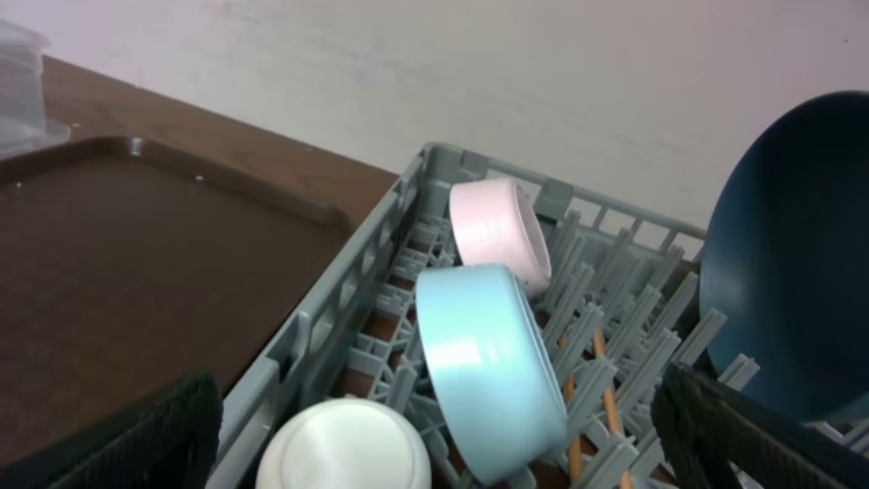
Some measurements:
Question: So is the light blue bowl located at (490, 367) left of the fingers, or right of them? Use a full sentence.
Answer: Aligning the TCP with the light blue bowl located at (490, 367) requires a shift to the right.

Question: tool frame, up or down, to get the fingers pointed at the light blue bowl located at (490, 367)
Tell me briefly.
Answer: Shift down.

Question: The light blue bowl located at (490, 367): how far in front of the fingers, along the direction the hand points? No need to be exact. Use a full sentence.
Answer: Moving straight along its axis, the tool tip reaches the level of the light blue bowl located at (490, 367) after 8 centimetres.

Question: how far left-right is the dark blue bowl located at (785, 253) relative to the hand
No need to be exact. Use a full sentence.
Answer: Centering the tool tip on the dark blue bowl located at (785, 253) calls for a sideways translation of 26 centimetres to the right.

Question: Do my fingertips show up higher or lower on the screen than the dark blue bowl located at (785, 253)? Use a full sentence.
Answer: The fingertips are lower in the photo.

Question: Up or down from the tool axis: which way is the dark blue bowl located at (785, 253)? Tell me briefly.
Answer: Move down.

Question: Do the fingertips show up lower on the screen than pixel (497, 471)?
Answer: No.

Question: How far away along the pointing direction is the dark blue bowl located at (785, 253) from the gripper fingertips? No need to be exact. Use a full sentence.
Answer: Ignoring sideways offset, the dark blue bowl located at (785, 253) is ahead of the fingertips along the approach axis by 22 centimetres.

